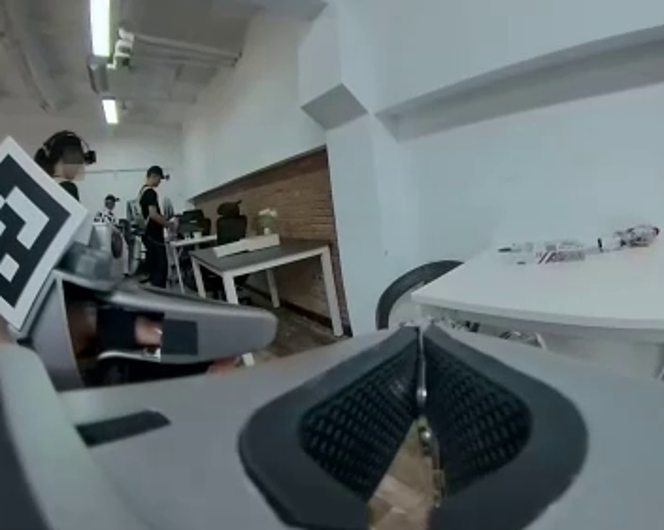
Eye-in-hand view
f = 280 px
Point (240, 174) has a depth from the camera of 3.15 m.
A straight line from point (323, 297) to point (289, 12) would be 2.05 m long.
Point (289, 12) has a depth from the camera of 1.27 m.
Seen from the camera, point (395, 308) lies at a depth of 1.47 m.
From the viewpoint of this photo, point (323, 193) is 2.15 m away.
The range from the camera to point (298, 238) is 2.53 m.
distance from point (298, 238) to point (323, 193) is roughly 0.53 m
